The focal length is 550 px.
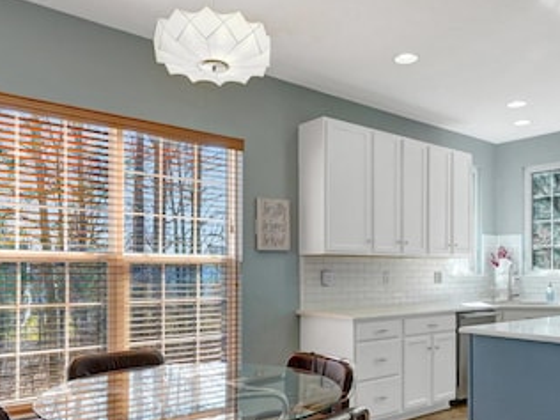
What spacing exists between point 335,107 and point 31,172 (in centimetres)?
262

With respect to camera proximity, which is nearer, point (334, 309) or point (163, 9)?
point (163, 9)

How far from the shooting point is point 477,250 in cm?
621

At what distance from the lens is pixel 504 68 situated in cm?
421

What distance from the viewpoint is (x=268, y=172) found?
172 inches

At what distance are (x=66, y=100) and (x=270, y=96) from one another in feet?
5.20

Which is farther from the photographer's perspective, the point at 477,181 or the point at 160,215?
the point at 477,181

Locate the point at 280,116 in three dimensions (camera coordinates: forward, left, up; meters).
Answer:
(4.50, -0.02, 0.73)

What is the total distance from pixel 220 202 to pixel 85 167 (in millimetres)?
1001

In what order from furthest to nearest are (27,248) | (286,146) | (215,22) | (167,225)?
(286,146) → (167,225) → (27,248) → (215,22)

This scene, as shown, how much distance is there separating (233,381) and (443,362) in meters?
2.84

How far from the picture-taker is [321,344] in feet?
13.9

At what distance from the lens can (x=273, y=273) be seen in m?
4.30

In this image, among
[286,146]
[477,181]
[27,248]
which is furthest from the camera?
[477,181]

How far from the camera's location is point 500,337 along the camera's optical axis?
291 cm

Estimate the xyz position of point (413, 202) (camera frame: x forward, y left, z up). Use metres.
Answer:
(4.95, -1.21, 0.05)

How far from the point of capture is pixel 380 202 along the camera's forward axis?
4668mm

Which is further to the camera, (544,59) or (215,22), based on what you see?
(544,59)

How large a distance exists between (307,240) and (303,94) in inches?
47.8

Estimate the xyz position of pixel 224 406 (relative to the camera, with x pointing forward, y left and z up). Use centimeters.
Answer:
(197, 20, -73)

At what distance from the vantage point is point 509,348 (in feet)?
9.52

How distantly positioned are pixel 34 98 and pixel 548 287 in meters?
5.21

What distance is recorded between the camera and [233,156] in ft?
13.8
